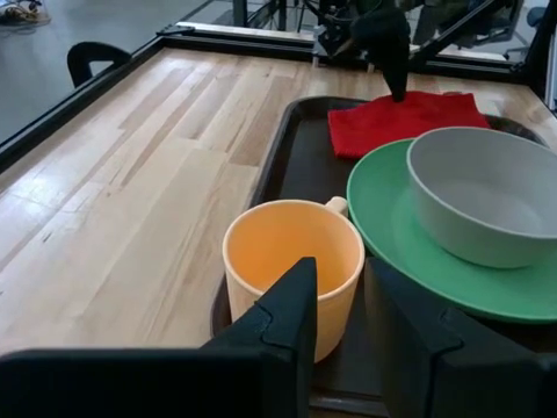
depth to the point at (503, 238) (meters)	0.271
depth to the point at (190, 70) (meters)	0.687
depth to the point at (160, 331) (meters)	0.289
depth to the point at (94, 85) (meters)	0.594
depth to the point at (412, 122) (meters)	0.510
